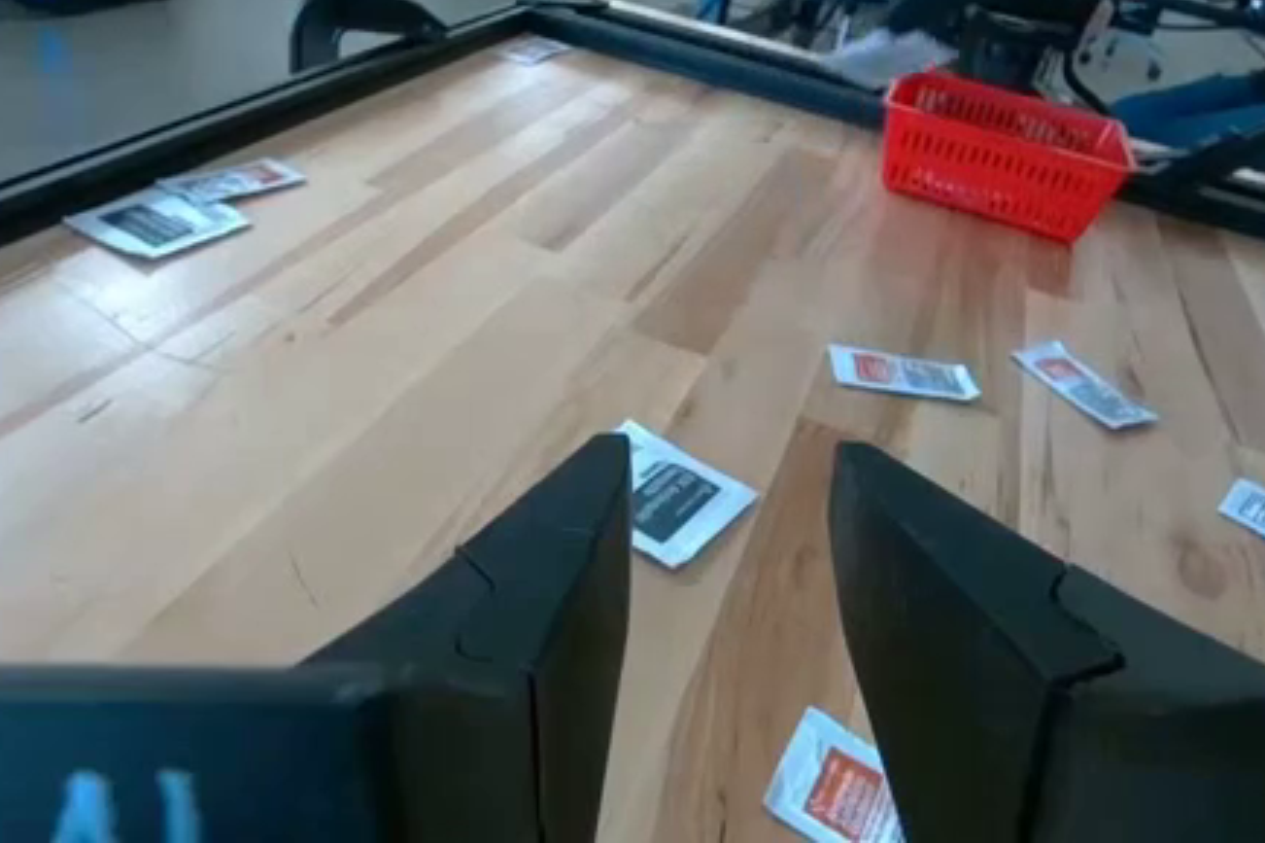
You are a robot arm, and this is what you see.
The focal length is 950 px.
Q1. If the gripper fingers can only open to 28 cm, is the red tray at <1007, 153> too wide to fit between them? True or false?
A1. False

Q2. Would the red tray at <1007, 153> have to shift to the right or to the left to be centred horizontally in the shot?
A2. left

